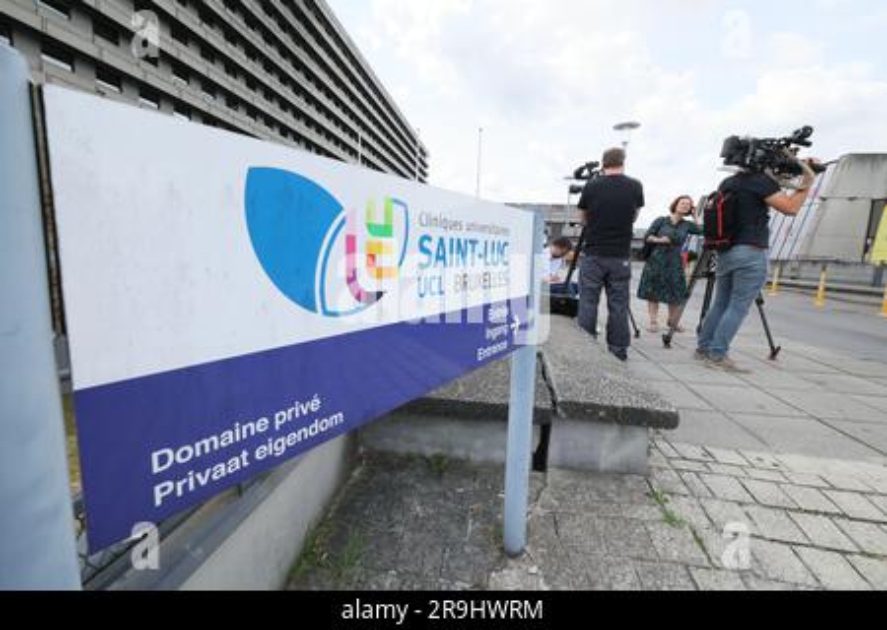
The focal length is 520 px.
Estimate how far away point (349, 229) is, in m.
1.356
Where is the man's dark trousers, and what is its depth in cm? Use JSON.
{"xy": [615, 300], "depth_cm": 369.1}
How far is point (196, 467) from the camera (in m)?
1.179
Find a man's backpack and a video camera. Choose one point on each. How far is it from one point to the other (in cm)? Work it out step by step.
Man's backpack: at (720, 221), depth ~ 388.2 cm
Video camera: at (771, 154), depth ~ 375.4 cm
Difference across the image ~ 54.6 cm
Depth difference = 388.2 - 375.4 = 12.8 cm
Total distance = sqrt(difference across the image**2 + depth difference**2) = sqrt(54.6**2 + 12.8**2) = 56.1 cm
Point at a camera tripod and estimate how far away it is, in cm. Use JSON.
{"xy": [710, 284], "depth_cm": 470.7}
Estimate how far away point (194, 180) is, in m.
1.143
